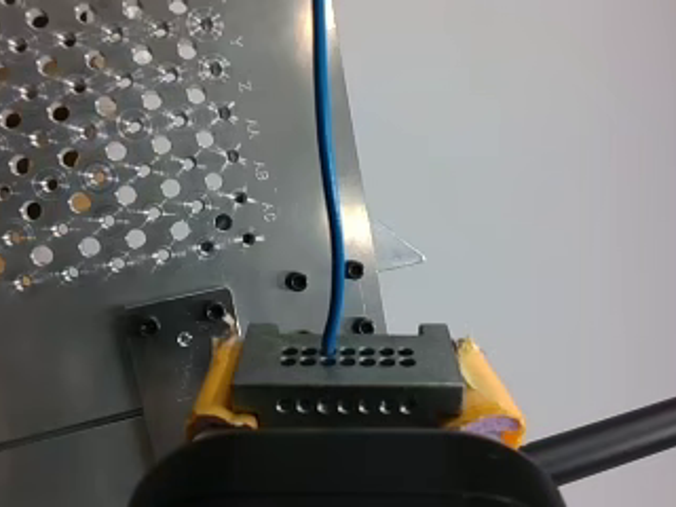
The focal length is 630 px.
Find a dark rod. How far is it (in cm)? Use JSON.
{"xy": [668, 417], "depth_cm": 42.2}
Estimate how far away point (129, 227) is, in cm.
29.1
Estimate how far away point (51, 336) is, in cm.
28.6
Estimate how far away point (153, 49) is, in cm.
28.8
